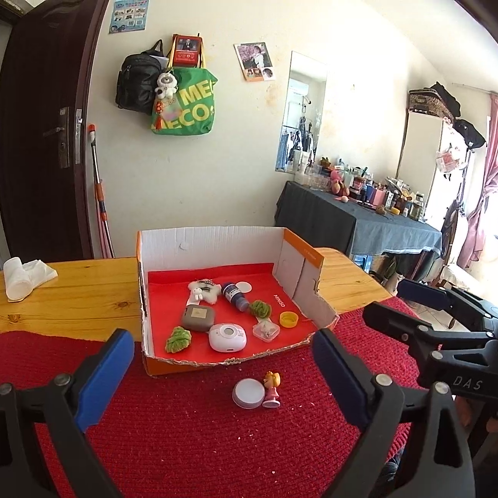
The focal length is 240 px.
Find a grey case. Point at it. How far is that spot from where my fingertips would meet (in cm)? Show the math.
Where the fingertips would meet: pixel (222, 326), depth ~ 13.1 cm
Grey case: pixel (198, 318), depth ~ 34.2 cm
Forward = object depth - fingertip depth = 34.2 - 13.1 = 21.1 cm
Right of the fingertips ~ -3.6 cm
Down from the fingertips ~ 4.4 cm
Straight-line distance = sqrt(forward**2 + right**2 + down**2) = sqrt(21.1**2 + (-3.6)**2 + 4.4**2) = 21.9 cm
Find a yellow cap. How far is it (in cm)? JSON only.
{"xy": [289, 319], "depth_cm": 36.8}
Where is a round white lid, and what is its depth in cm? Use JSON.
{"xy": [249, 393], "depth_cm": 25.2}
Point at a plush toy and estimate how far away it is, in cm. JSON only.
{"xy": [203, 290], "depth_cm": 41.4}
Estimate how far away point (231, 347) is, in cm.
30.0
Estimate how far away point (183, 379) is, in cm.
27.2
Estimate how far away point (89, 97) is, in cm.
88.1
